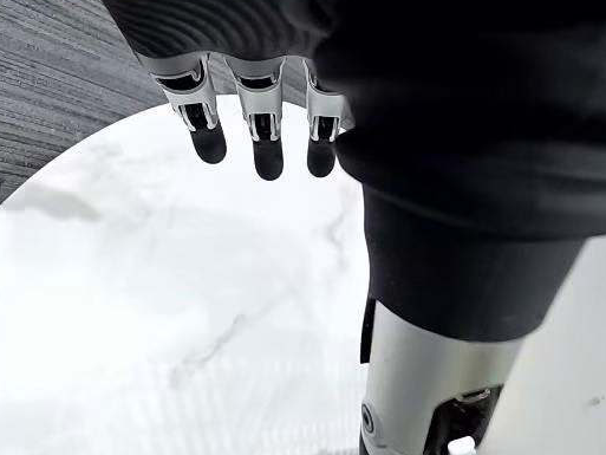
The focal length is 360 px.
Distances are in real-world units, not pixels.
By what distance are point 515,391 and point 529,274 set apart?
2.370ft

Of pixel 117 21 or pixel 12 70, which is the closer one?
pixel 117 21

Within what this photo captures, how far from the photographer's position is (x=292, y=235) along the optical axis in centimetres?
42.3

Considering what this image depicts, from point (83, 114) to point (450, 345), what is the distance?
0.67 metres

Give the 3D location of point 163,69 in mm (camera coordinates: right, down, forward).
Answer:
(-43, -49, 114)

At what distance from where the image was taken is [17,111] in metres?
0.54

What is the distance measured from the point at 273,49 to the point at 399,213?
0.179ft

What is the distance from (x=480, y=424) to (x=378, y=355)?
0.03 meters

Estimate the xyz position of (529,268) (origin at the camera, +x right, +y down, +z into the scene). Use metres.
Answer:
(0.039, 0.007, 0.058)

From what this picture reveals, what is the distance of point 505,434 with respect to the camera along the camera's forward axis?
0.62 meters

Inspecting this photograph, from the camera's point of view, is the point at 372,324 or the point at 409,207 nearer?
the point at 409,207

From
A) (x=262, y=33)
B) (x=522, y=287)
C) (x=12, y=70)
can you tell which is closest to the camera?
(x=522, y=287)

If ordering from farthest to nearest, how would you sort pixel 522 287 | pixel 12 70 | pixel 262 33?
1. pixel 12 70
2. pixel 262 33
3. pixel 522 287

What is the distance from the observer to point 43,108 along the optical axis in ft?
1.83

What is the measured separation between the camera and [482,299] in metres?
0.06

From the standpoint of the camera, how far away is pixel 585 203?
1.98 inches

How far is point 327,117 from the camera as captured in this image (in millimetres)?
164

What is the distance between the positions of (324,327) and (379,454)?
354 mm

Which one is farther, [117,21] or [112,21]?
[112,21]

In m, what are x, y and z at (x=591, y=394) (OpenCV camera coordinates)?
(0.465, 0.269, 0.536)

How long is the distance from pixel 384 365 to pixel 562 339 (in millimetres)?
669

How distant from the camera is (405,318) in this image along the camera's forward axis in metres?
0.07

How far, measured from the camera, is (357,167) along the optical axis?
6.9cm
